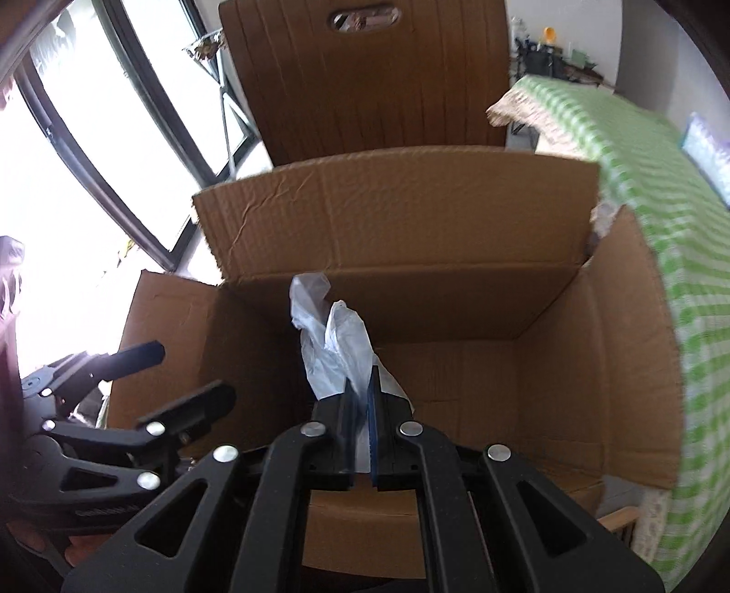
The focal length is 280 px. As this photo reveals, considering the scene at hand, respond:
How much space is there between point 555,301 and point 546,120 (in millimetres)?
170

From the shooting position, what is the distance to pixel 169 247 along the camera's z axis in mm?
1243

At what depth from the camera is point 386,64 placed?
27.6cm

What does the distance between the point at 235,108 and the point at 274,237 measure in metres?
1.947

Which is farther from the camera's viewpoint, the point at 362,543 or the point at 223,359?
the point at 223,359

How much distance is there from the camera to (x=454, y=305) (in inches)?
9.46

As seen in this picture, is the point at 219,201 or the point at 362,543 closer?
the point at 362,543

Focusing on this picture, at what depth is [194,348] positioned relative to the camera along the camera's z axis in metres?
0.197

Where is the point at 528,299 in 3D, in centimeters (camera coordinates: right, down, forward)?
(14.6, -0.2, 21.7)

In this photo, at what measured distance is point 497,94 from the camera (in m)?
0.274

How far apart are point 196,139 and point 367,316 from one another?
177.9 centimetres

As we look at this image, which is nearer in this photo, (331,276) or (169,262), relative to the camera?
(331,276)

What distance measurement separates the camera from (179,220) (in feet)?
4.266

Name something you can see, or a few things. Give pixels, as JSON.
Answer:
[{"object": "crinkly translucent plastic glove", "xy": [332, 347]}]

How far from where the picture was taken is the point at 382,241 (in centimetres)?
18.5

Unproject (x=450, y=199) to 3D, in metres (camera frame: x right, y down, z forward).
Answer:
(0.054, -0.064, 0.160)

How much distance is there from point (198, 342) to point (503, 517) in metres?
0.228

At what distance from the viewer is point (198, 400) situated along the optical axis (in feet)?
0.342
